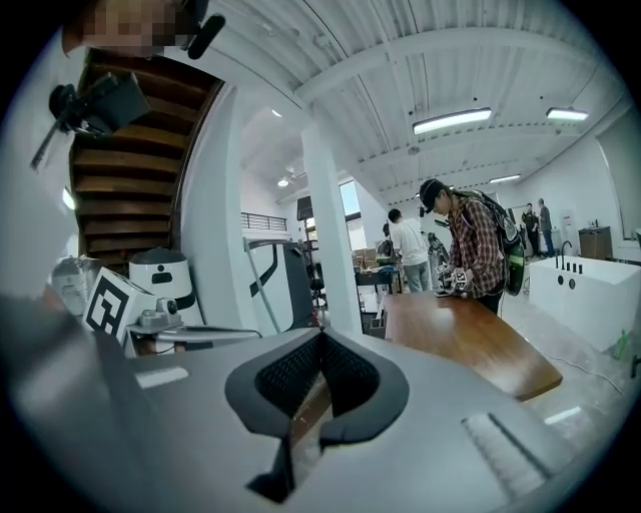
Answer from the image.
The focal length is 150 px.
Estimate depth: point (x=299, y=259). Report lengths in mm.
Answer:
roughly 1477 millimetres
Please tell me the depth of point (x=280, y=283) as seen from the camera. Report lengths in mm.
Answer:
roughly 1264 millimetres
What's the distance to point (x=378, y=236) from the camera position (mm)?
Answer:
roughly 6099 millimetres
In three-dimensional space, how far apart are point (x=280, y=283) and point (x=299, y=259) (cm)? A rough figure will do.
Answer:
roughly 32 centimetres
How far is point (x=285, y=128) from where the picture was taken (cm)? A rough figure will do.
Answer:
roughly 301 centimetres
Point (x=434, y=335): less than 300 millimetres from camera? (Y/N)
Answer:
N
